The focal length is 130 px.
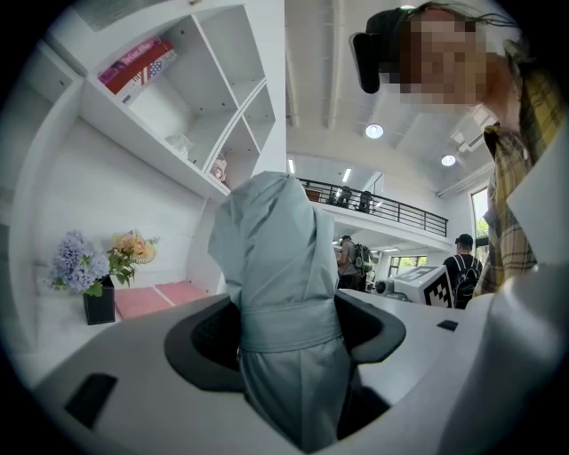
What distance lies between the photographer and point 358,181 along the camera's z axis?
490.4 centimetres

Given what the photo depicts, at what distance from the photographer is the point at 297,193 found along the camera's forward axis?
103 millimetres

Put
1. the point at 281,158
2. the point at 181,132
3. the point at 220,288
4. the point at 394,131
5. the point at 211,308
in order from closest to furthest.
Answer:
the point at 211,308, the point at 181,132, the point at 220,288, the point at 281,158, the point at 394,131

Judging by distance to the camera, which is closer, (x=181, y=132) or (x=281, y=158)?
(x=181, y=132)

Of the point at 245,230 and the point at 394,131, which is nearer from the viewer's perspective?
the point at 245,230

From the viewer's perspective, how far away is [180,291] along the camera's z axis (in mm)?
499

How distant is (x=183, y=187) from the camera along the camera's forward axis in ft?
1.745

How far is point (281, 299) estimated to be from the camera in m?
0.081

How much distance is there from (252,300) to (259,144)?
830 mm

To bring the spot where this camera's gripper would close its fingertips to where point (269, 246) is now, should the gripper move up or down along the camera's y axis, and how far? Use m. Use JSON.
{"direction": "up", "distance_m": 0.041}

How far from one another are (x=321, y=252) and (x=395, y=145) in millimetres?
6581

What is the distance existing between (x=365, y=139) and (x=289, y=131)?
307.3 cm

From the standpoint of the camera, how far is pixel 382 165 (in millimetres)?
4173

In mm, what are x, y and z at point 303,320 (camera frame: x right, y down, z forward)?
(12, 62, 78)

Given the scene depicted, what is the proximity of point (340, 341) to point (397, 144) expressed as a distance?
659.8cm

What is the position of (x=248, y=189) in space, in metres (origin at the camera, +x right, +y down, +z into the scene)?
(-0.029, -0.029, 0.100)

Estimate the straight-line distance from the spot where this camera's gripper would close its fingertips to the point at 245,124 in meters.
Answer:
0.663

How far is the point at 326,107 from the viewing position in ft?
12.330

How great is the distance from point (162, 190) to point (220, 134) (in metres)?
0.336

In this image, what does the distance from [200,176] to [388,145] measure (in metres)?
6.430

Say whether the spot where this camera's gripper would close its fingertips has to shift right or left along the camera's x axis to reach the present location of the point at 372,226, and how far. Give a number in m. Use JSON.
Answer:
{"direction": "right", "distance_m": 2.813}

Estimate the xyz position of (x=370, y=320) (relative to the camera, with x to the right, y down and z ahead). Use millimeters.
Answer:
(50, 55, 62)

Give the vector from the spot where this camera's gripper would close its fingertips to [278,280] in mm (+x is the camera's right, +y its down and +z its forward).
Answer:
(-13, -19, -26)

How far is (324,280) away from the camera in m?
0.089

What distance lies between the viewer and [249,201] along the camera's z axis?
0.318 ft

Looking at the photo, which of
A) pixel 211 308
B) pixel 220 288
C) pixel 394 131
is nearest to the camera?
pixel 211 308

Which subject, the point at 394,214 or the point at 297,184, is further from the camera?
the point at 394,214
